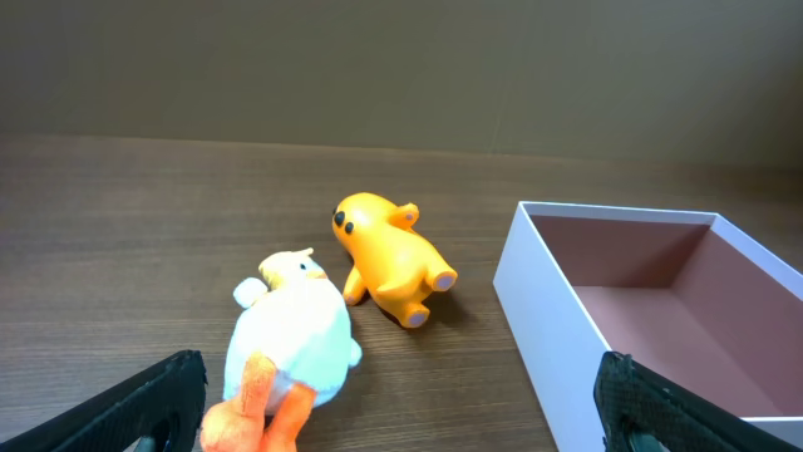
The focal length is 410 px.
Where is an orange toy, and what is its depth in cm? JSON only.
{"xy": [399, 270], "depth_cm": 30.7}
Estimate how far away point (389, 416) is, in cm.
26.6
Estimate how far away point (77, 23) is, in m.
0.473
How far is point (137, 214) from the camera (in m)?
0.417
